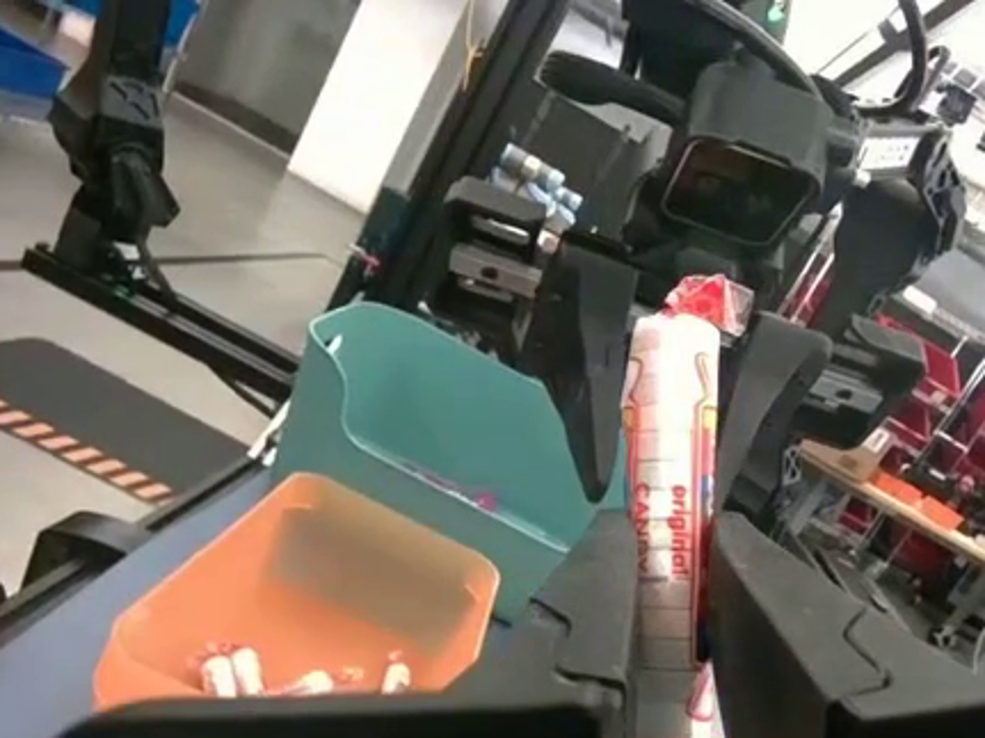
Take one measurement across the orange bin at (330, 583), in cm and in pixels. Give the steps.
Actual span ≈ 9.9 cm
Opposite edges: (287, 481), (298, 677)
Apparent span = √((298 − 287)² + (677 − 481)²) = 196 px
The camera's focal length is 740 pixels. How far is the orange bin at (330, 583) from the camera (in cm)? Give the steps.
Depth = focal length × actual span / apparent span = 740 × 9.9 / 196 = 37.4 cm
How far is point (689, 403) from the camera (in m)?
0.10
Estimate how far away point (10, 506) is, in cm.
150.1
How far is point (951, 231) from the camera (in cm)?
54.2
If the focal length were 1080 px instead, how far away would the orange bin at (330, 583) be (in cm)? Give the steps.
Depth = focal length × actual span / apparent span = 1080 × 9.9 / 196 = 54.6 cm
